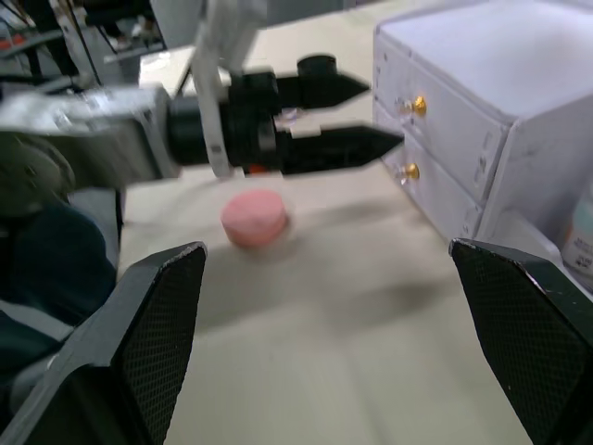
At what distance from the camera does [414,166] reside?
273 mm

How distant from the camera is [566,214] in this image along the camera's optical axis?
0.683 ft

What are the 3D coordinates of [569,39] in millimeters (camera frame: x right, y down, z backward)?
(162, -107, -213)

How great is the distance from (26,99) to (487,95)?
26.4cm

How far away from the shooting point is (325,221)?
0.992 feet

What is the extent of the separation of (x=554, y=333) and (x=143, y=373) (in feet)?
0.238

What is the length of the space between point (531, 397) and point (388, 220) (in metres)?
0.227

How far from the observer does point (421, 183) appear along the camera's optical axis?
27.4cm

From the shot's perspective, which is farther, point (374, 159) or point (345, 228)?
point (345, 228)

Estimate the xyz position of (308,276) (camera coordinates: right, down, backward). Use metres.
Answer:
(0.008, 0.041, -0.266)

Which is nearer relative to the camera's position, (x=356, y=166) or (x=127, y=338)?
(x=127, y=338)

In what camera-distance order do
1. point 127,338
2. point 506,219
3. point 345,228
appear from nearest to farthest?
point 127,338
point 506,219
point 345,228

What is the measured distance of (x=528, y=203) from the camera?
20.5cm

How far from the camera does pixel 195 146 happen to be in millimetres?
221

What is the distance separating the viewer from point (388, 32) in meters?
0.263

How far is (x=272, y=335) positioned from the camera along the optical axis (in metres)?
0.235

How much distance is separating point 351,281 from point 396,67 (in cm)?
15.7

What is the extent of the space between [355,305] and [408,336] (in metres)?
0.039

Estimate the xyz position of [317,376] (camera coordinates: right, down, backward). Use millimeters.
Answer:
(12, 92, -212)

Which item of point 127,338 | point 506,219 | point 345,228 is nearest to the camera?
point 127,338

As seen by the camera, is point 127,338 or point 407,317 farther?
point 407,317

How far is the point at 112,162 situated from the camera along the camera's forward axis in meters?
0.212

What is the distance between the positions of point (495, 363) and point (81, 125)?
8.68 inches
